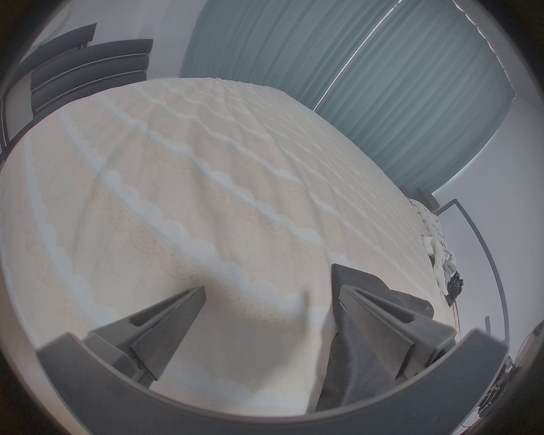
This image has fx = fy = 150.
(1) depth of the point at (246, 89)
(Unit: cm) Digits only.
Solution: 45.7
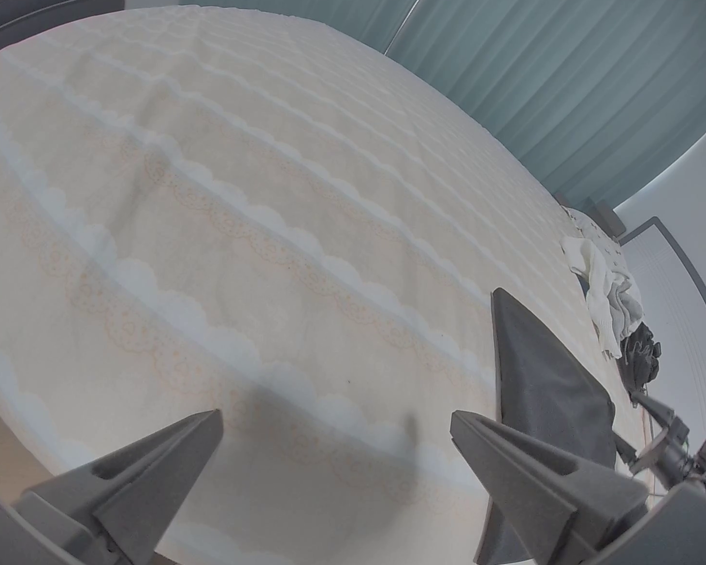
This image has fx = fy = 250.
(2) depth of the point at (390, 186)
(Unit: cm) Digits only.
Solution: 23.1
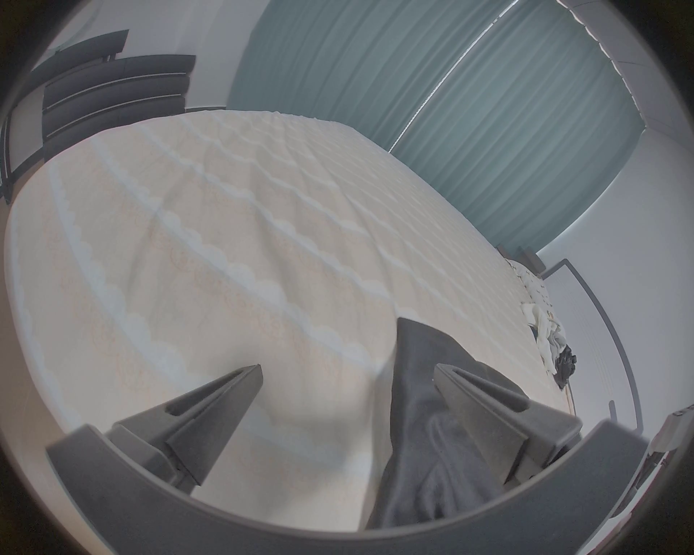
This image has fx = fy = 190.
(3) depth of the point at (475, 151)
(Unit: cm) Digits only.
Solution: 106.6
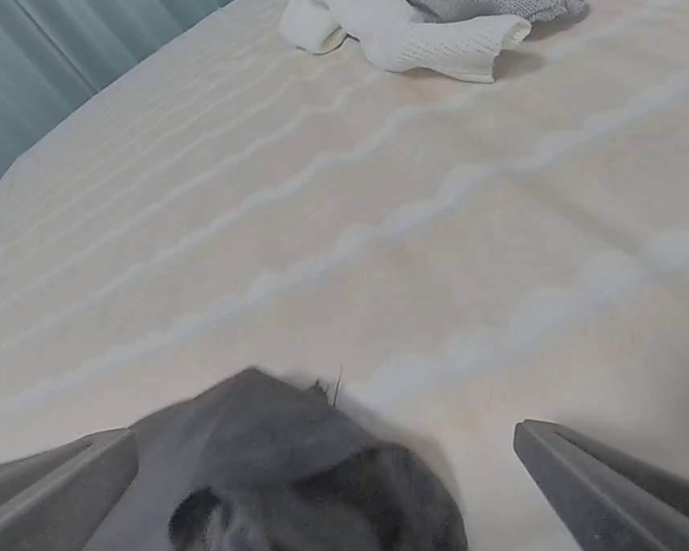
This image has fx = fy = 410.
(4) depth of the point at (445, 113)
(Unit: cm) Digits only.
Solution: 23.1
